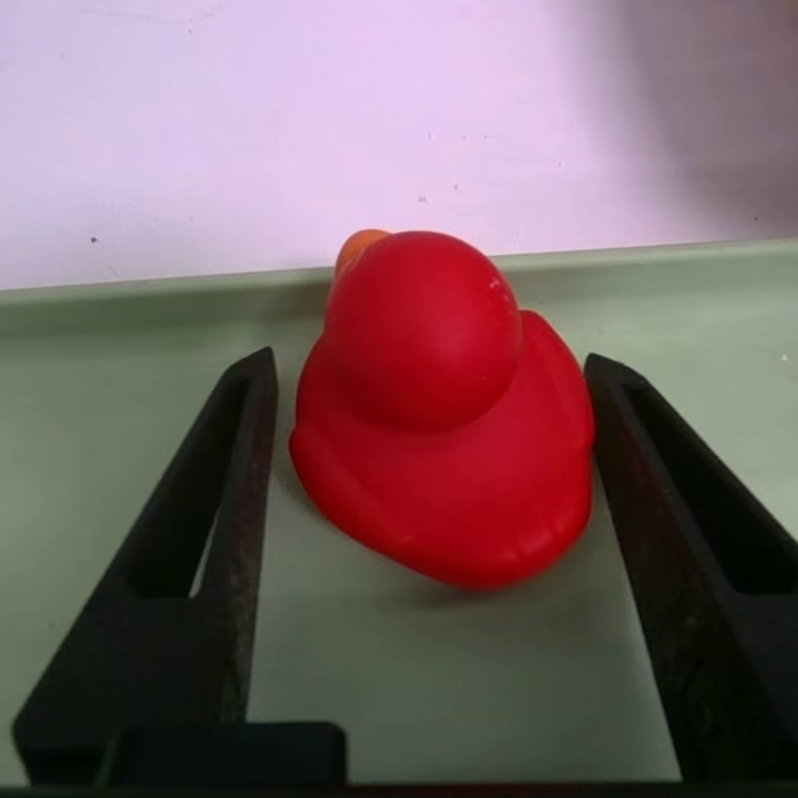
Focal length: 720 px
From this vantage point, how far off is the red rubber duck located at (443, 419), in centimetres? The camera is 9.9 centimetres from the red rubber duck located at (443, 419).
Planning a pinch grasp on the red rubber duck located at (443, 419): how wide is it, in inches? About 1.9 inches across.
